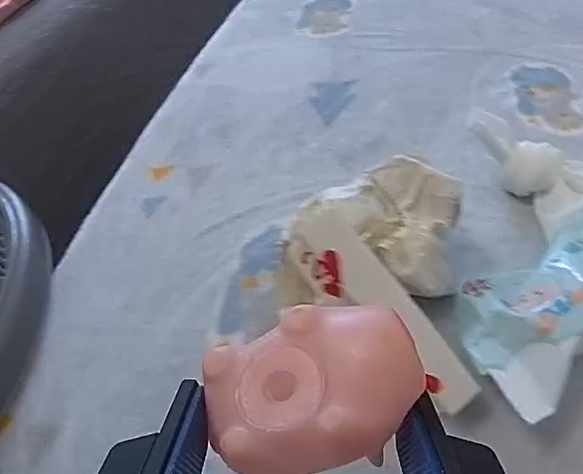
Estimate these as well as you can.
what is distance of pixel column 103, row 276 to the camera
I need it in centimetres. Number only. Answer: 27.7
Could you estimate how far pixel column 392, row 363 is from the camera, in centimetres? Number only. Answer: 10.2
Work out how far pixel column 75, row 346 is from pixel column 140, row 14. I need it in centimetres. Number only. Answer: 59.6
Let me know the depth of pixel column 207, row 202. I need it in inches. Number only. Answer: 12.1
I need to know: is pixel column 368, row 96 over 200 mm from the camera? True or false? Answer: true
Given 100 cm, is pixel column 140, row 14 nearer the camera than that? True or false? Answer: true
